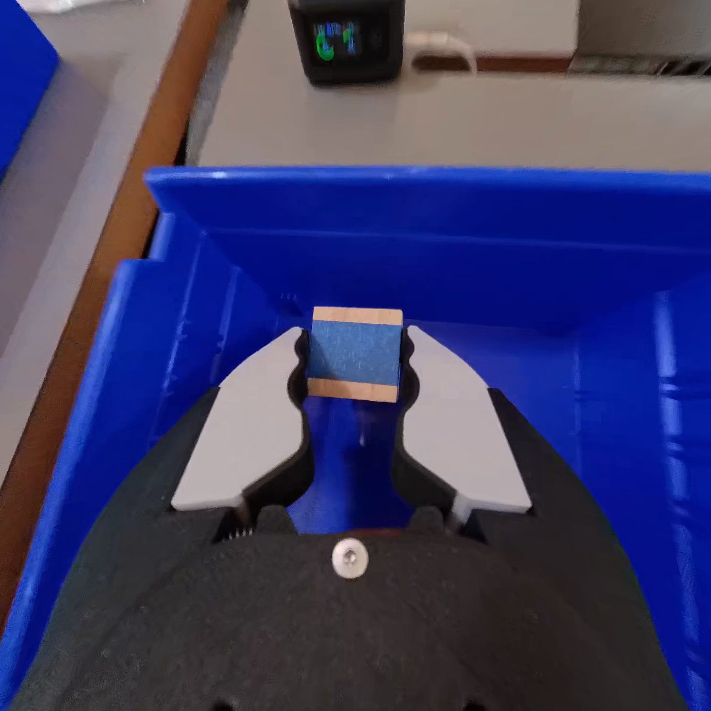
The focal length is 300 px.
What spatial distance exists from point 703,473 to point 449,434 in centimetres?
10.3

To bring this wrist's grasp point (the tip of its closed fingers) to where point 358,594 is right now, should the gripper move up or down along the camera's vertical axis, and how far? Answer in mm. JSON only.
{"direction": "down", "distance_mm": 46}

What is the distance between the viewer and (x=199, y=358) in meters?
0.130

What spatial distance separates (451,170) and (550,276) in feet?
0.232

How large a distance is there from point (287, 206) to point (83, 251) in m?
0.171

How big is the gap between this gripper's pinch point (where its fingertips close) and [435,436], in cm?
7.7

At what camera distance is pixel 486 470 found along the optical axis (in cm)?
6.9

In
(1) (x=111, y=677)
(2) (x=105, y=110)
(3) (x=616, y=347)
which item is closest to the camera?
(1) (x=111, y=677)

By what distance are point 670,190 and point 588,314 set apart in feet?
0.263

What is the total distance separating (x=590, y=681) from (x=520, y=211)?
11.3 centimetres

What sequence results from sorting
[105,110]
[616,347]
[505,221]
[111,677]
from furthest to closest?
[105,110] → [616,347] → [505,221] → [111,677]

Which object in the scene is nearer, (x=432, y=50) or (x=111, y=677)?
(x=111, y=677)

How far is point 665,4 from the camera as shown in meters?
0.220

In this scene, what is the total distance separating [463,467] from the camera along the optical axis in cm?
6.9

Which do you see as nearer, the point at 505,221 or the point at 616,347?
the point at 505,221

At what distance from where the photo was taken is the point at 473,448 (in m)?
0.074

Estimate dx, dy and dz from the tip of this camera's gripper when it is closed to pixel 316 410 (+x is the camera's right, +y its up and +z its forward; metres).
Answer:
(-0.023, -0.043, 0.037)

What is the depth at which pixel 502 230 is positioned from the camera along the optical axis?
0.362 feet

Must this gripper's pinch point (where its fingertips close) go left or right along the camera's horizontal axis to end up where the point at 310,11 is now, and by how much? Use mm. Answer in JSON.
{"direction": "left", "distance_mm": 27}

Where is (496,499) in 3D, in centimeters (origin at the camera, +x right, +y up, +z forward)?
(3.0, -3.1, 6.3)

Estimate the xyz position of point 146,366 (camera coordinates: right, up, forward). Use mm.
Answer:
(-75, -4, 106)

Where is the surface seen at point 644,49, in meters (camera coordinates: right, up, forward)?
(0.207, 0.219, 0.214)

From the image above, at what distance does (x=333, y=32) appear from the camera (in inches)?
7.90

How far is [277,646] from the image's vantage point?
0.135 feet

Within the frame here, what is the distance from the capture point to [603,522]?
5.9 cm

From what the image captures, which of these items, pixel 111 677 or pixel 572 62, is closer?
pixel 111 677

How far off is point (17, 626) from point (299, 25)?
12.60 inches
